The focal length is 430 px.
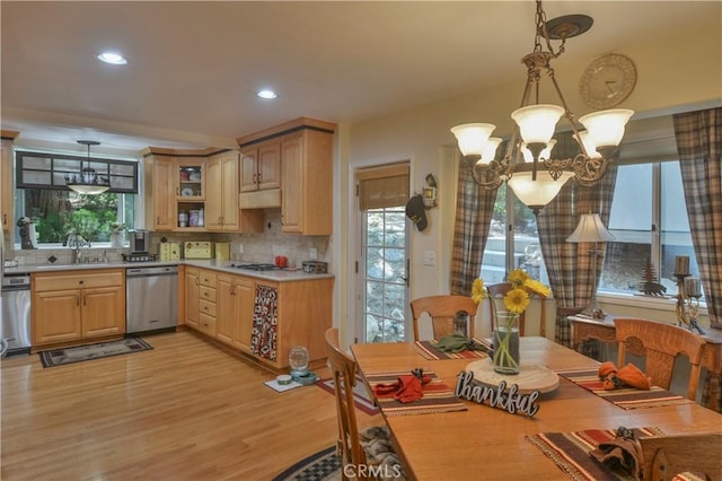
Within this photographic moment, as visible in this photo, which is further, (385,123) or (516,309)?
(385,123)

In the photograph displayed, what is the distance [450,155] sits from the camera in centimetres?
344

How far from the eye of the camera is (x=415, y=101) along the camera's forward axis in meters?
3.41

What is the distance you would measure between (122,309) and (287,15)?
443 cm

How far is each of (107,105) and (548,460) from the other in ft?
13.1

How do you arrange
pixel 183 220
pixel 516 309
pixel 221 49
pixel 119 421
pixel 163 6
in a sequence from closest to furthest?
pixel 516 309, pixel 163 6, pixel 221 49, pixel 119 421, pixel 183 220

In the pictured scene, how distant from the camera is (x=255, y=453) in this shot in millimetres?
2598

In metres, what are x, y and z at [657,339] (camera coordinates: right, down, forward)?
(1.31, 0.44, 1.89)

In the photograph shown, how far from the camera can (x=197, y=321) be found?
17.3ft

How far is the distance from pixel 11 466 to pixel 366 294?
9.17ft

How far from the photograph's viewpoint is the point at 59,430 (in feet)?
9.36

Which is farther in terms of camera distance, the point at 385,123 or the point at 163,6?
the point at 385,123

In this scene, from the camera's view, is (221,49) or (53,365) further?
(53,365)

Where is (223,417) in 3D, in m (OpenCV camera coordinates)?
(-0.99, 1.27, 3.08)

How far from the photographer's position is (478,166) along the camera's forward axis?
1.97 meters

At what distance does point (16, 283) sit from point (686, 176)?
5968 millimetres

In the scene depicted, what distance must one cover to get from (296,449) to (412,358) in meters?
1.15

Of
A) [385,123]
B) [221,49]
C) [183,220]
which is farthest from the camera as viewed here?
[183,220]

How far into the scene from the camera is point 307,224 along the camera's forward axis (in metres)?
4.14

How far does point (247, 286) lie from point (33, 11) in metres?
2.83

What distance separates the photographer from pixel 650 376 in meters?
1.89

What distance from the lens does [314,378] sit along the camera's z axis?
379 centimetres

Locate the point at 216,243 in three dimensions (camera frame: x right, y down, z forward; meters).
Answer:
(-2.11, 0.04, 6.22)
